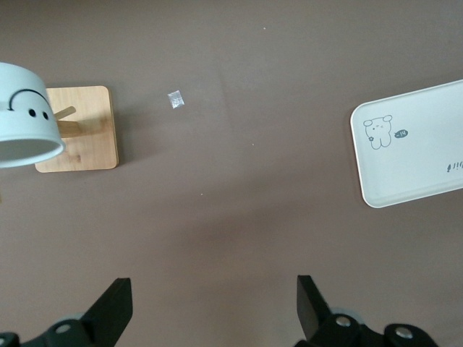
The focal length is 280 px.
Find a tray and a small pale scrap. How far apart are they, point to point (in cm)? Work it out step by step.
Tray: pixel (407, 135), depth ≈ 56.6 cm
Small pale scrap: pixel (176, 99), depth ≈ 54.4 cm
Gap across the image ≈ 47.1 cm
Depth gap = 56.6 − 54.4 = 2.2 cm
Straight-line distance = √(gap across the image² + depth gap²) = √(47.1² + 2.2²) = 47.2 cm
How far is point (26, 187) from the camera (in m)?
0.56
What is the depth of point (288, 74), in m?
0.54
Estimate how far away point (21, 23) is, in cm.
51.4
